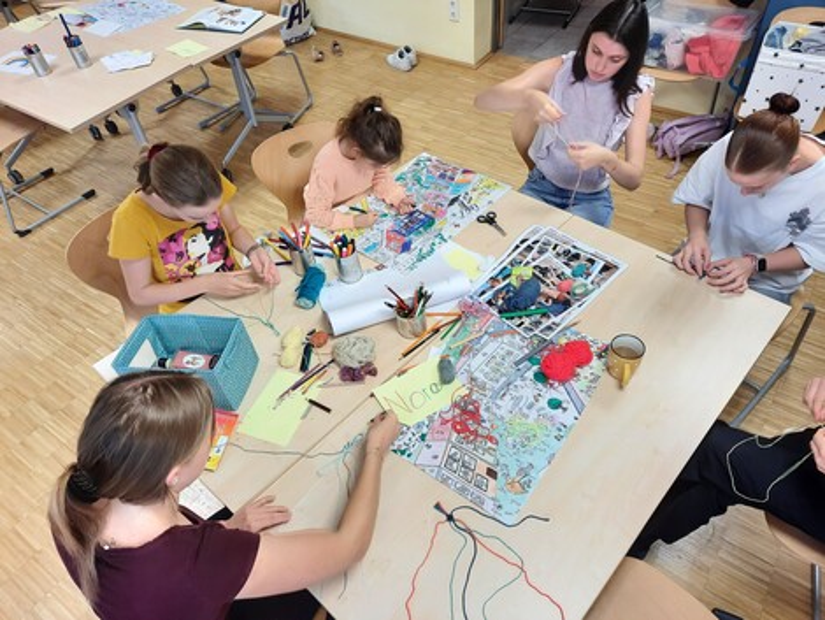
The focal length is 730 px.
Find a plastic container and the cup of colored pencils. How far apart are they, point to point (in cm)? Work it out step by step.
Plastic container: at (200, 341), depth: about 132.5 cm
Cup of colored pencils: at (411, 311), depth: about 132.3 cm
Gap in the image plane: about 38.7 cm
Depth gap = 132.5 - 132.3 = 0.2 cm
Total distance = sqrt(gap in the image plane^2 + depth gap^2) = sqrt(38.7^2 + 0.2^2) = 38.7 cm
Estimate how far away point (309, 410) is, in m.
1.25
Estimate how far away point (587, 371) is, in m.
1.27
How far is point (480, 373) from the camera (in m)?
1.28
